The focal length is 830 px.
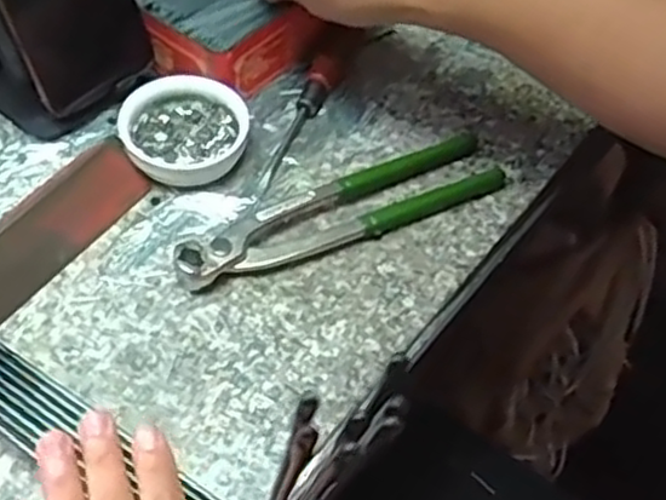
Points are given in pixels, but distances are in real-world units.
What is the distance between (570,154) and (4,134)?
1.147 feet

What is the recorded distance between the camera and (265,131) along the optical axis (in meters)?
0.521

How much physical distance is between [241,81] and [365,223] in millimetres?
135

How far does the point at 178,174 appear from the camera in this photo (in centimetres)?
47.7

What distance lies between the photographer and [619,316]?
1.020m

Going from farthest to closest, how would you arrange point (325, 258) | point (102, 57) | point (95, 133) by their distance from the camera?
point (102, 57), point (95, 133), point (325, 258)

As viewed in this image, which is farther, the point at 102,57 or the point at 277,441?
the point at 102,57

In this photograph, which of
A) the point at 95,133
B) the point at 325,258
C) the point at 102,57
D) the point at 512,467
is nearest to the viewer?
the point at 325,258

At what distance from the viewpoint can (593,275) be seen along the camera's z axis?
39.22 inches

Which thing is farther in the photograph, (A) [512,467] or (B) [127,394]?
(A) [512,467]

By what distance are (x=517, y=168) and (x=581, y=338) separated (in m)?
0.558

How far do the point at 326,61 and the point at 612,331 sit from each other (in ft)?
2.101

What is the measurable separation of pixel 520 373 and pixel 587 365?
8.7 centimetres

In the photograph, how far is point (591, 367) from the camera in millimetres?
1027

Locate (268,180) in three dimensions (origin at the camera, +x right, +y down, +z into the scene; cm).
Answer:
(-3.9, -4.1, 49.6)

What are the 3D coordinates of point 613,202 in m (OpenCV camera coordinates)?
(0.325, -0.055, 0.961)

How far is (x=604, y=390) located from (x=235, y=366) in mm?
736

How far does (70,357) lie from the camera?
41.4cm

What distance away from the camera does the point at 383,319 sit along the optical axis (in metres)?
0.443

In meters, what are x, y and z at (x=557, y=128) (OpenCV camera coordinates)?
(0.147, -0.079, 0.544)

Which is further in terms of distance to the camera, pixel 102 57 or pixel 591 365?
pixel 591 365

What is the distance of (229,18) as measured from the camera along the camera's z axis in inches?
20.85

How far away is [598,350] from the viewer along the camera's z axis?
40.31 inches
